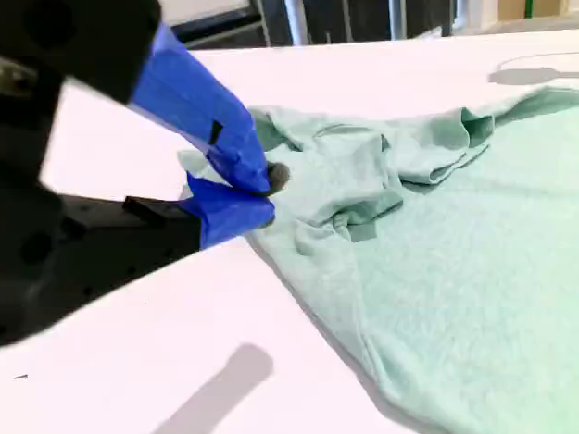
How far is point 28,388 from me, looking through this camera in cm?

19.1 cm

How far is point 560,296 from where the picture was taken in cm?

16.8 cm

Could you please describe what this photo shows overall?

A dark gripper with blue-covered fingertips reaches in from the left over a white surface. A pale green piece of fabric, partly bunched and wrinkled, lies on the surface and extends out of view to the right. Some dark and light background items are visible beyond the far edge.

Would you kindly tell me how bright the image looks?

The image is very bright, with the white surface looking nearly washed out.

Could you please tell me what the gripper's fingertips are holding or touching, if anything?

The fingertips are closed together at the pale green fabric and appear to be pinching or touching it, though a firm grip can't be confirmed.

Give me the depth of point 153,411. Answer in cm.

16.7 cm

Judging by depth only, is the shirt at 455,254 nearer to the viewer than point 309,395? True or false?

false

